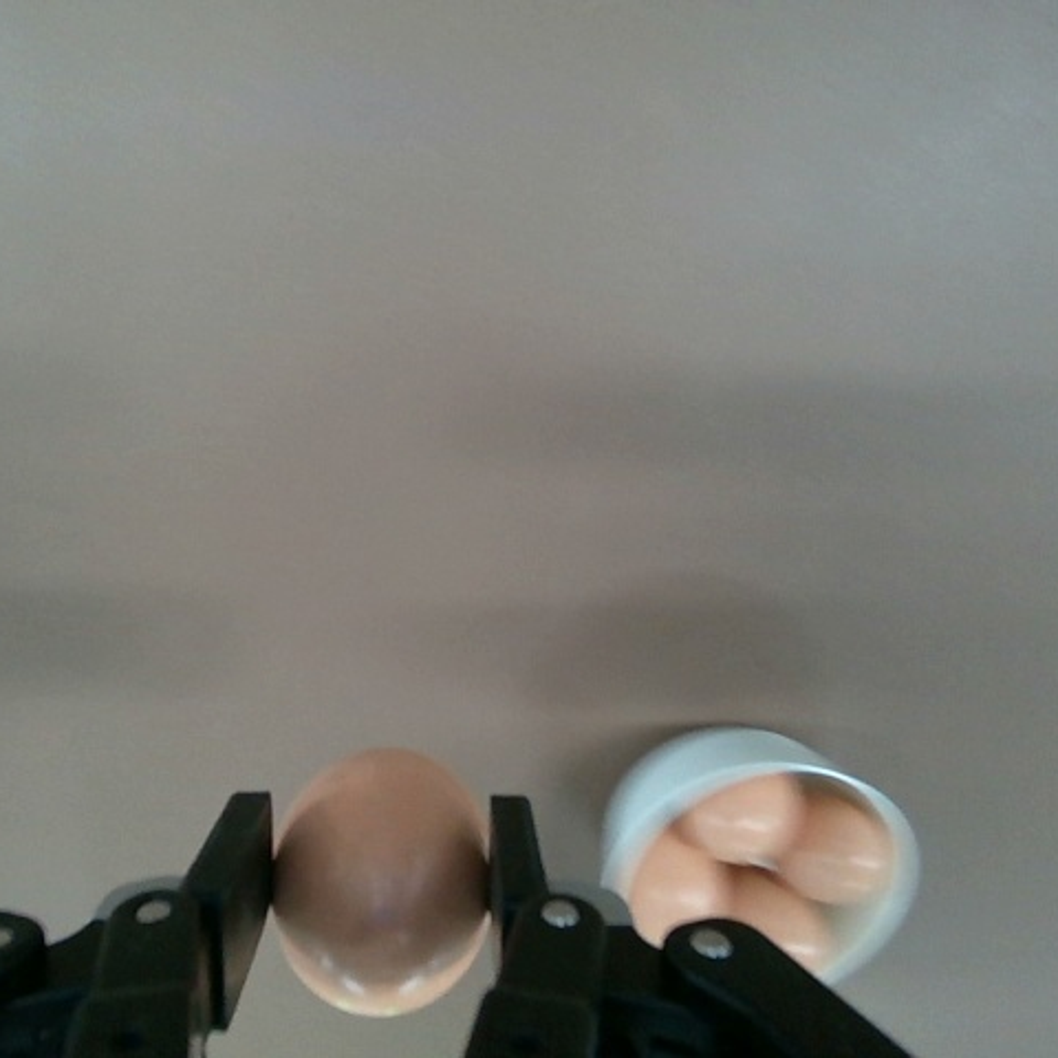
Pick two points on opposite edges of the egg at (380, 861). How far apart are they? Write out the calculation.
Real size ~ 4.6 cm
Edges: (380, 750), (380, 1015)
Size in pixels = 1015 - 750 = 265 px
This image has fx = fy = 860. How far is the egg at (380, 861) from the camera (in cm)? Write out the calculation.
Depth = focal length * real size / size in pixels = 860 * 4.6 / 265 = 14.9 cm
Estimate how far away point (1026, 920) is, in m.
0.397
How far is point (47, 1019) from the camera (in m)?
0.104
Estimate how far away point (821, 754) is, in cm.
36.1
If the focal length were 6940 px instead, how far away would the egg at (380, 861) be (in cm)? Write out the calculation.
Depth = focal length * real size / size in pixels = 6940 * 4.6 / 265 = 120.5 cm
